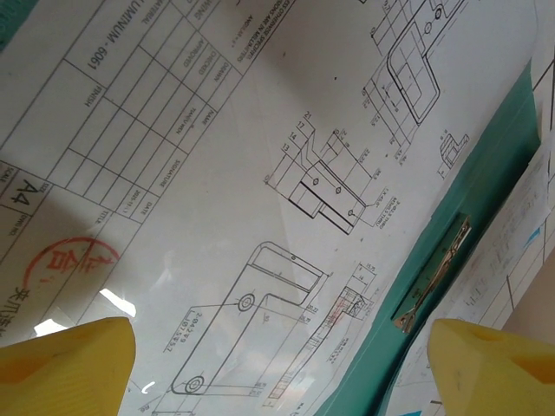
Is the round red stamp @ (61,259) less than 20 cm away from where the picture was taken? Return a boolean.
true
nearer the camera? point (482,350) or point (342,195)
Tell me briefly.
Should be point (482,350).
Tell me which of point (39,367) and point (193,46) sits nearer to the lens. Tell me briefly.
point (39,367)
how far between point (39,367) and the round red stamp @ (61,259)
Tell me briefly.
Straight line: 3.3 cm.
Guess how far point (346,219) is from the lens. Tell me briefly.
16.9 cm, roughly.
Compared to point (413,80), how much farther from the lens is point (507,166)? Answer in a sentence.
It's 12.6 cm deeper.
